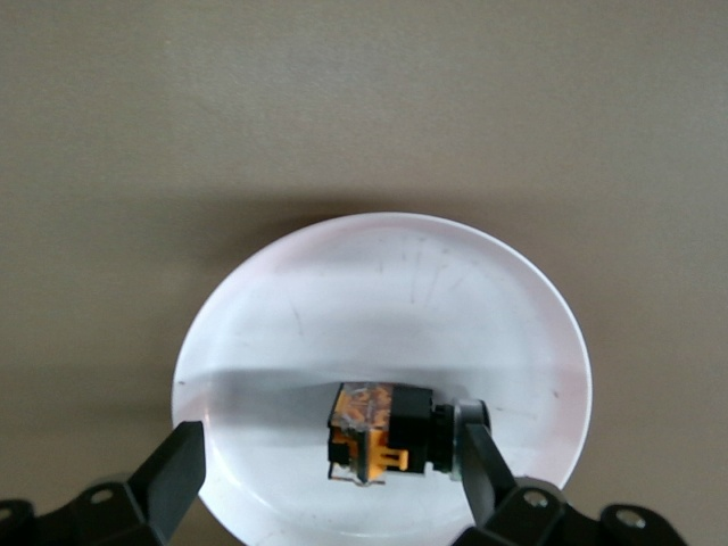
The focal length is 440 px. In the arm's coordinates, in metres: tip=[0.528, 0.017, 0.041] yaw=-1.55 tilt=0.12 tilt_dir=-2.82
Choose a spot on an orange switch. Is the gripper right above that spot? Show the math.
Orange switch: at (380, 432)
Spot straight below the gripper: (338, 403)
Error right in the picture: about 0.017 m
Error up in the picture: about -0.007 m
Picture right, in the arm's axes = (cos(yaw), sin(yaw)) = (cos(-1.55), sin(-1.55)) = (0.021, -1.000)
Picture up, in the arm's axes = (-sin(yaw), cos(yaw)) = (1.000, 0.021)
Move = error right * picture right + error up * picture up = 0.017 * (0.021, -1.000) + (-0.007) * (1.000, 0.021) = (-0.007, -0.017) m
New position = tip + move = (0.528, 0.017) + (-0.007, -0.017) = (0.521, 0.000) m
Length of the move = sqrt((-0.007)^2 + (-0.017)^2) = 0.018 m
Lined up (within 0.02 m)? 0.018 < 0.02, so yes
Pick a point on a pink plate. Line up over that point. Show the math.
Pink plate: at (387, 296)
Spot straight below the gripper: (338, 403)
Error right in the picture: about 0.023 m
Error up in the picture: about 0.041 m
Picture right, in the arm's axes = (cos(yaw), sin(yaw)) = (cos(-1.55), sin(-1.55)) = (0.021, -1.000)
Picture up, in the arm's axes = (-sin(yaw), cos(yaw)) = (1.000, 0.021)
Move = error right * picture right + error up * picture up = 0.023 * (0.021, -1.000) + 0.041 * (1.000, 0.021) = (0.041, -0.022) m
New position = tip + move = (0.528, 0.017) + (0.041, -0.022) = (0.569, -0.005) m
Length of the move = sqrt(0.041^2 + (-0.022)^2) = 0.047 m
Lined up already (within 0.02 m)? 0.047 >= 0.02, so no
